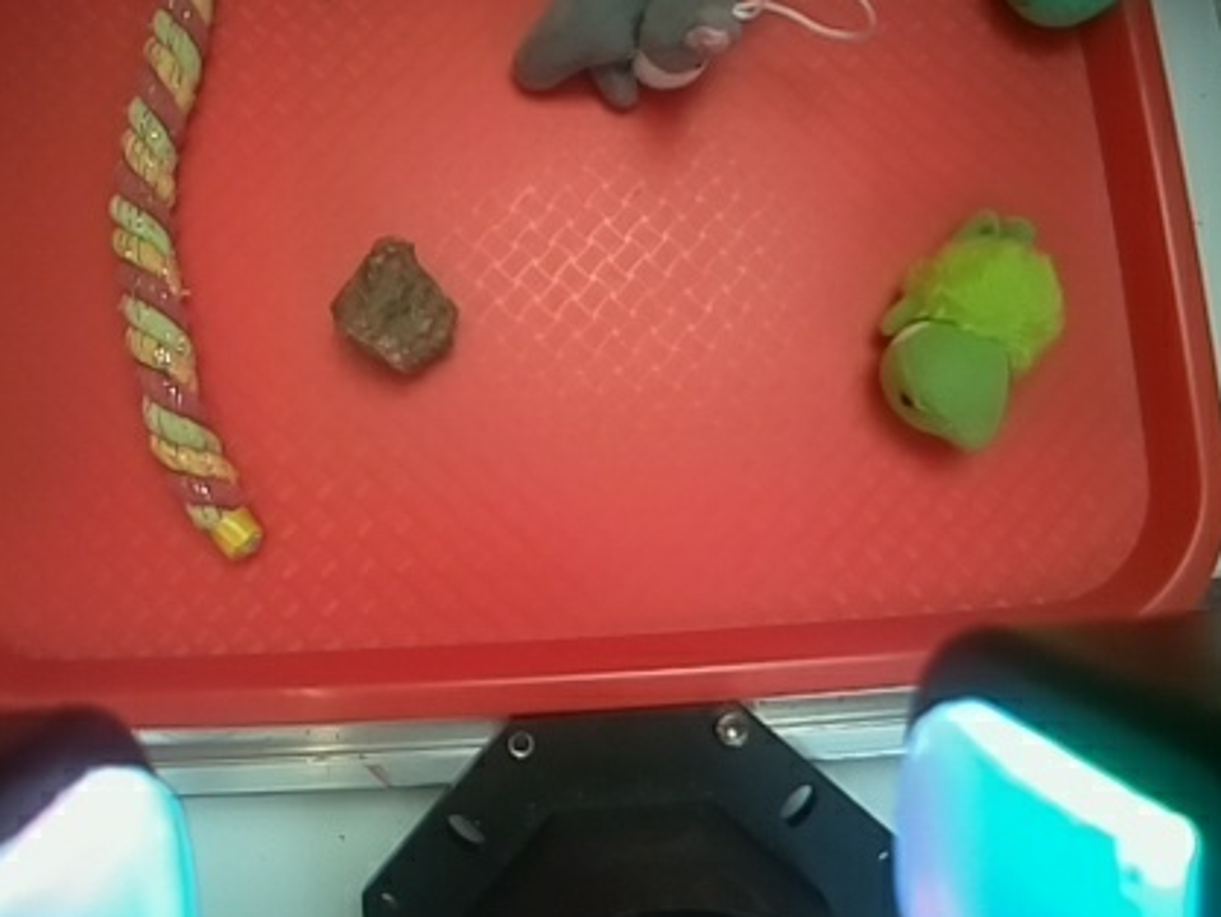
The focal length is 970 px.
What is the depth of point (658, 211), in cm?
29.6
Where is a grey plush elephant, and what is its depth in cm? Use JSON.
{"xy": [655, 4], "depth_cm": 27.1}
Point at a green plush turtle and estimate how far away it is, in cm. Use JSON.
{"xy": [965, 334], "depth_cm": 26.2}
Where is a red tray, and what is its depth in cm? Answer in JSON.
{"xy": [541, 649], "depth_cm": 27.6}
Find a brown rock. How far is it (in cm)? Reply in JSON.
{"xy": [392, 302], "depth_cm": 26.8}
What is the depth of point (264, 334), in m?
0.29
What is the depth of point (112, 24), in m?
0.30
